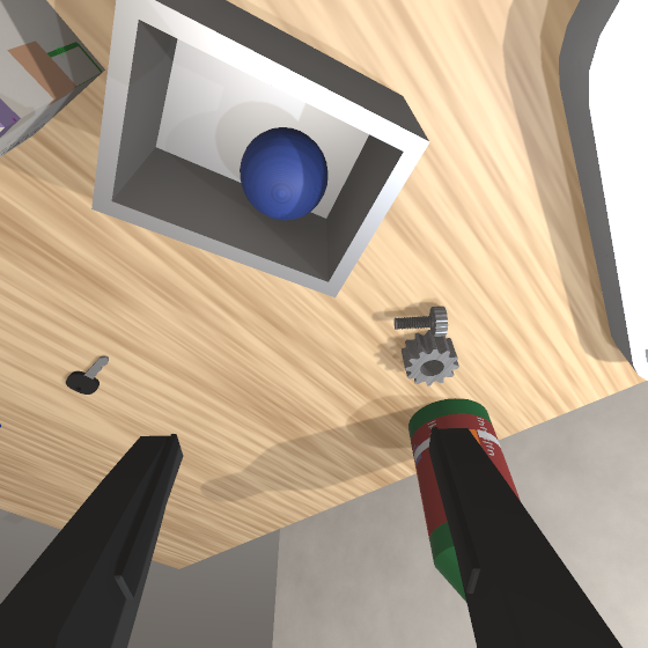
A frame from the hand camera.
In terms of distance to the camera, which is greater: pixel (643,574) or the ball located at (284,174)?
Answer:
Pixel (643,574)
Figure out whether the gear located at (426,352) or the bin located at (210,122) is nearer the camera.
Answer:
The bin
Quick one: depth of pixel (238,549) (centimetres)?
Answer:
Around 222.4 centimeters
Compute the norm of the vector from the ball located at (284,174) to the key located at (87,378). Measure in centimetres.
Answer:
Around 23.2 centimeters
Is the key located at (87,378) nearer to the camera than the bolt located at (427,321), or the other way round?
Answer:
The bolt
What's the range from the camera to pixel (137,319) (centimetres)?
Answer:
Around 28.1 centimeters
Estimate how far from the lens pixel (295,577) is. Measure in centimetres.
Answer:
Around 67.4 centimeters
